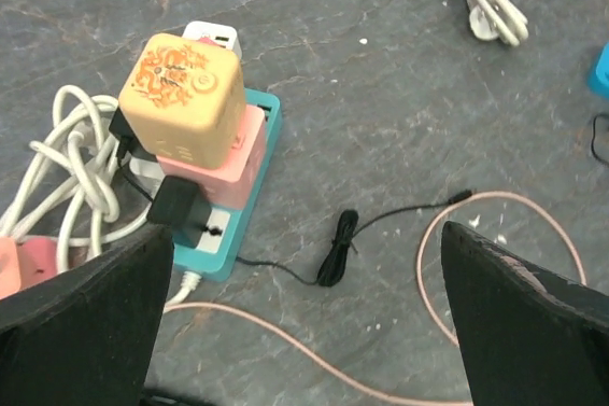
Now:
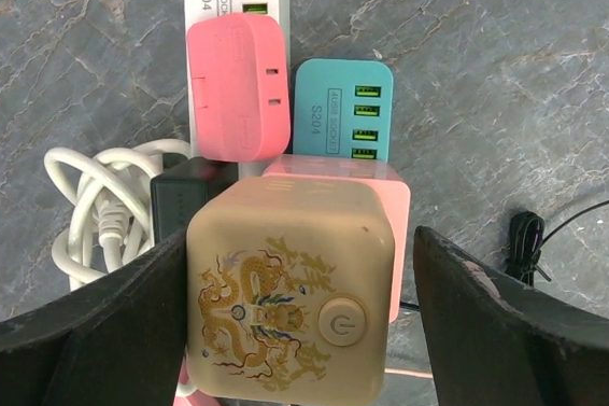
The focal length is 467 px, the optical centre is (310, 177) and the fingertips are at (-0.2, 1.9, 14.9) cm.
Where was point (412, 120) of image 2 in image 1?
[289, 146]
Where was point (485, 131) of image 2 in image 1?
[332, 161]
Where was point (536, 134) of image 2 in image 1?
[363, 168]
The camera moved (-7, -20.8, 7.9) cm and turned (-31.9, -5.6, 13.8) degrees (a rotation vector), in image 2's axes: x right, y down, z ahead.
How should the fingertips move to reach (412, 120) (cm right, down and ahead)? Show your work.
Match in image 1: (289, 146)
Lens distortion: small
With the camera's turn undone = (289, 146) rotated by (31.9, 5.6, -13.8) degrees = (291, -154)
Parallax in y = -154 − 120 = -274 px
Pixels from centre = -154 − 177 = -331 px
Depth = (focal length × move down − pixels from centre × move ahead) / parallax = (467 × (-20.8) − (-331) × 7.9) / (-274) = (-9713.6 − (-2614.9)) / (-274) = -7098.7 / (-274) = 25.9 cm
Right of the camera = (x − centre x) × depth / focal length = (412 − 310) × 25.9 / 467 = 5.7 cm
Down from the camera = (y − centre y) × depth / focal length = (120 − 177) × 25.9 / 467 = -3.2 cm
Offset = (right, down, depth) − fingertips = (5.7, -3.2, 25.9) − (-0.2, 1.9, 14.9) = (5.9, -5.1, 11.0) cm
Between the fingers? no
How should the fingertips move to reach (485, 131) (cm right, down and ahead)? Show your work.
Match in image 1: (332, 161)
Lens distortion: small
With the camera's turn undone = (332, 161) rotated by (31.9, 5.6, -13.8) degrees = (346, -148)
Parallax in y = -148 − 131 = -279 px
Pixels from centre = -148 − 177 = -325 px
Depth = (focal length × move down − pixels from centre × move ahead) / parallax = (467 × (-20.8) − (-325) × 7.9) / (-279) = (-9713.6 − (-2567.5)) / (-279) = -7146.1 / (-279) = 25.6 cm
Right of the camera = (x − centre x) × depth / focal length = (485 − 310) × 25.6 / 467 = 9.6 cm
Down from the camera = (y − centre y) × depth / focal length = (131 − 177) × 25.6 / 467 = -2.5 cm
Offset = (right, down, depth) − fingertips = (9.6, -2.5, 25.6) − (-0.2, 1.9, 14.9) = (9.8, -4.4, 10.7) cm
Between the fingers? no
